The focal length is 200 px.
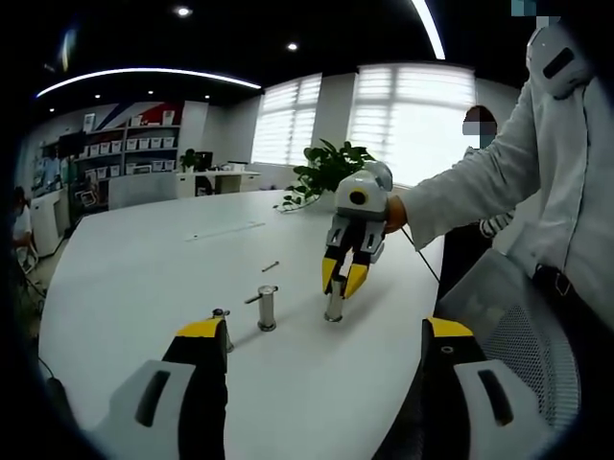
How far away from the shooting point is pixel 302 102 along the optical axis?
3073 millimetres

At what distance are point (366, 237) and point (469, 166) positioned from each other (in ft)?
0.79

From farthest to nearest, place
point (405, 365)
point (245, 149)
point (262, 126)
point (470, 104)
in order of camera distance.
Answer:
point (245, 149), point (262, 126), point (470, 104), point (405, 365)

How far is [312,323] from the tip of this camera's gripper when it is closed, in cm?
18.0

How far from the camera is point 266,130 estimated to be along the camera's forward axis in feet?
12.14

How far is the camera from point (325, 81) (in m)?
2.64

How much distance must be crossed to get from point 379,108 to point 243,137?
3.25m

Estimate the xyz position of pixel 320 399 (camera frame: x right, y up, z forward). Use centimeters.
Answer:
(0.0, -17.3, 16.1)

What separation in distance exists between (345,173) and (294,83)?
351.2 cm

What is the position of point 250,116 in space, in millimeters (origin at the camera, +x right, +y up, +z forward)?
(-1619, 2726, 3917)

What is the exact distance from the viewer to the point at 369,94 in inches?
91.17

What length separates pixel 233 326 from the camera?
24.2 cm

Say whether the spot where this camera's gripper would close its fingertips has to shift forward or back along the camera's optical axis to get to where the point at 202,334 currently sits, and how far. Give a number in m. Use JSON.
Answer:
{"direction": "back", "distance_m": 0.038}

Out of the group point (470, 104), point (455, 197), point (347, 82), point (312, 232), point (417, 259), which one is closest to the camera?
point (455, 197)

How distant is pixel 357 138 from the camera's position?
257.5 cm

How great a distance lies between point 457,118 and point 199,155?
3852 mm

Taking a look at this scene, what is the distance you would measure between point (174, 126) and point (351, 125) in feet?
13.54

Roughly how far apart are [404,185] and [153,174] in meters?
2.49

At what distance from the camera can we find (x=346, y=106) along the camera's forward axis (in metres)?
2.52

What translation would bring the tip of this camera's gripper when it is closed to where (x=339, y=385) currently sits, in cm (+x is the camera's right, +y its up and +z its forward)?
(1.7, -11.1, 6.5)

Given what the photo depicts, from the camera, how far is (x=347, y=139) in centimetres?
264.1

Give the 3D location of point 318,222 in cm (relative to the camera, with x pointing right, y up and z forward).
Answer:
(-1.1, 4.5, 79.5)

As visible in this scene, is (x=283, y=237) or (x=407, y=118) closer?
(x=283, y=237)

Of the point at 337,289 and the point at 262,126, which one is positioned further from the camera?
the point at 262,126

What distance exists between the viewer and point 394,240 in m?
0.72

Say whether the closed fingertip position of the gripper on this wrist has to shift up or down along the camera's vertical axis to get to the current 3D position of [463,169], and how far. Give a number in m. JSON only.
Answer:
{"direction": "up", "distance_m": 0.177}

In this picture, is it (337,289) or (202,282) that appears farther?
(202,282)
